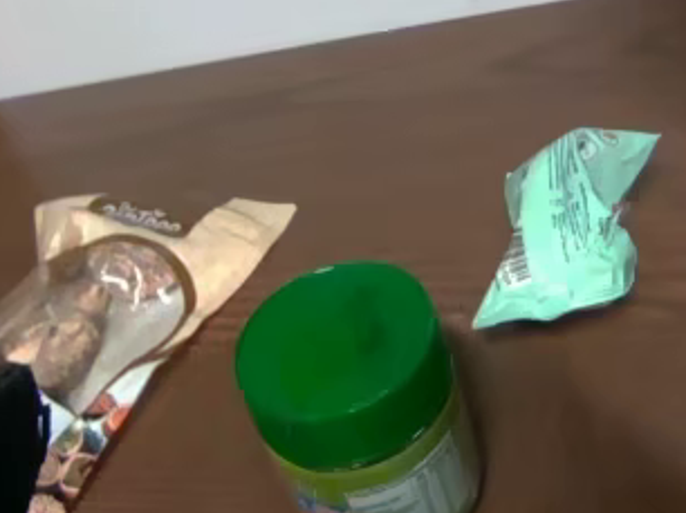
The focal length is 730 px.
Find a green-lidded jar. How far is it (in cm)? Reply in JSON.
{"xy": [346, 359], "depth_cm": 22.1}
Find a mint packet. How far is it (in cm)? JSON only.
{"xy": [570, 260], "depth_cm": 29.3}
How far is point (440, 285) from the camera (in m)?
0.357
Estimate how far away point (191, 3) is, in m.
0.648
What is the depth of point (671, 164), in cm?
39.3
